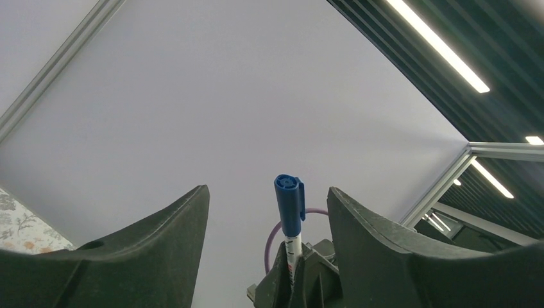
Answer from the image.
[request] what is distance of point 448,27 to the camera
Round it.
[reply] about 226 cm
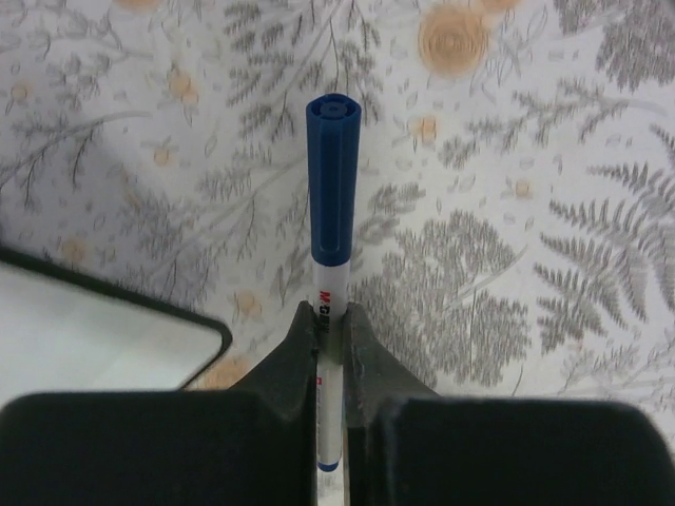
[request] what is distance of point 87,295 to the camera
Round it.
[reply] about 16 cm
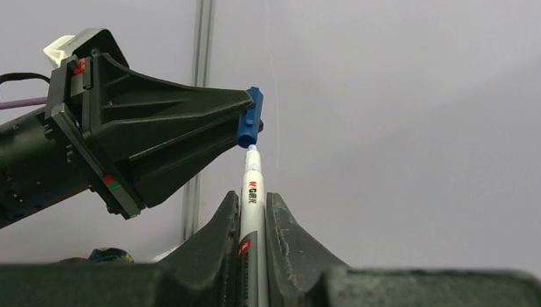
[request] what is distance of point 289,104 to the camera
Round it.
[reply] about 81 cm
